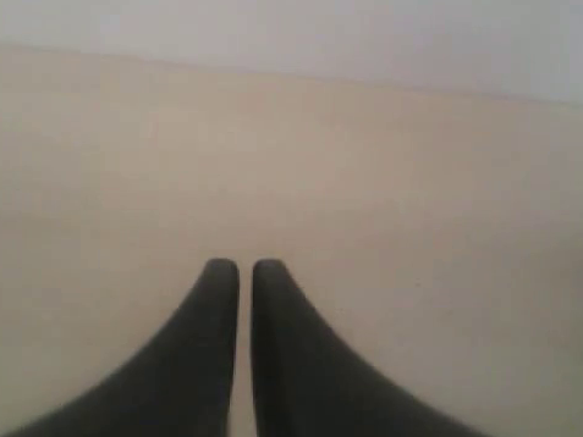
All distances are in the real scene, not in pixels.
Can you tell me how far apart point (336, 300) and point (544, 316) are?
14.4cm

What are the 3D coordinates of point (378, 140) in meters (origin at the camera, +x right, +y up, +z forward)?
(0.086, 0.077, 0.596)

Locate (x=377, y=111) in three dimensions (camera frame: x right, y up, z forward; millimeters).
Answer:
(93, 116, 650)

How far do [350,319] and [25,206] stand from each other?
239mm

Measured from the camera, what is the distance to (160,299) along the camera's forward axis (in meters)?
0.37

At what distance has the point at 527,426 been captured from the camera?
35.4 centimetres

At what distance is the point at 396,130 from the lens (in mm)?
623

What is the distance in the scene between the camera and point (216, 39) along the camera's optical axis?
0.65m

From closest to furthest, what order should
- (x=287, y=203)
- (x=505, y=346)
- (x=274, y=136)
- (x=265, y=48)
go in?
(x=505, y=346) < (x=287, y=203) < (x=274, y=136) < (x=265, y=48)

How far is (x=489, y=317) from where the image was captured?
1.375 ft

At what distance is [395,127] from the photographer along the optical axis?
625 millimetres

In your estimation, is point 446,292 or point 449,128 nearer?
point 446,292

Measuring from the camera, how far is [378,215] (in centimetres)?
49.1

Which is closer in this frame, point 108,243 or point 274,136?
point 108,243

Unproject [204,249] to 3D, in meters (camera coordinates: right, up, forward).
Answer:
(-0.060, -0.022, 0.419)

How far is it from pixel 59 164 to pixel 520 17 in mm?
511

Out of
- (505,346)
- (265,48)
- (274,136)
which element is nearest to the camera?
(505,346)

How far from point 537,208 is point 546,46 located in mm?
253

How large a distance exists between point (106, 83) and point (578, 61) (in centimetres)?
53.6

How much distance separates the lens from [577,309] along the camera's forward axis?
1.451 feet

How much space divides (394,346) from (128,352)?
0.520ft

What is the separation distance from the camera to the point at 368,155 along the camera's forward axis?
56.8 centimetres

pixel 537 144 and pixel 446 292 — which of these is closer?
pixel 446 292
